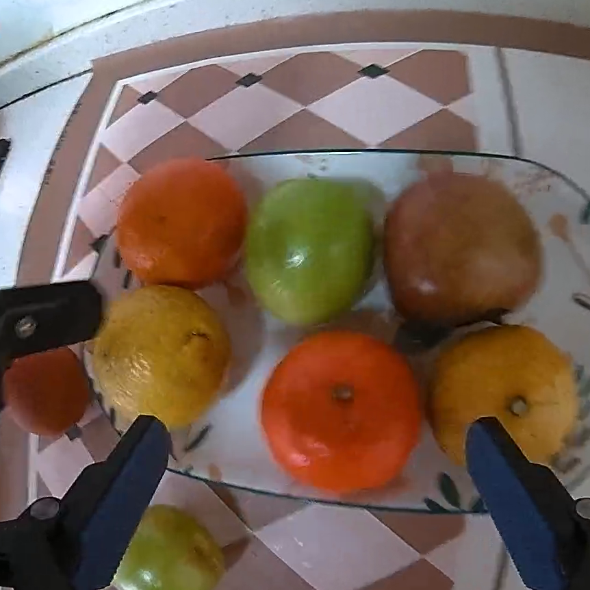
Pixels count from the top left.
Query: Teleop here, how wide is the small orange at pixel (341,410) so I can set the jaws?
Result: approximately 5.9 cm
Query: Which is nearer to us in this shot, the dark orange at pixel (45,389) or the green apple at pixel (168,557)?
Result: the green apple
Query: Determine whether the small orange at pixel (341,410) or the table at pixel (353,554) is closer to the camera.
Result: the small orange
